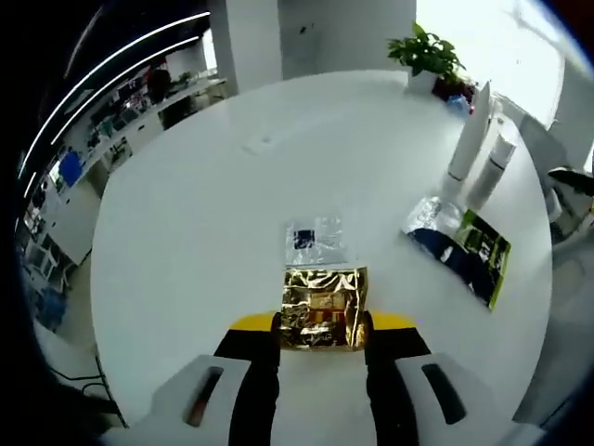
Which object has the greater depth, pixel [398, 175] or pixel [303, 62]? pixel [303, 62]
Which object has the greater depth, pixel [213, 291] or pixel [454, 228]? pixel [454, 228]
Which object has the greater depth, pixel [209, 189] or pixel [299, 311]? pixel [209, 189]
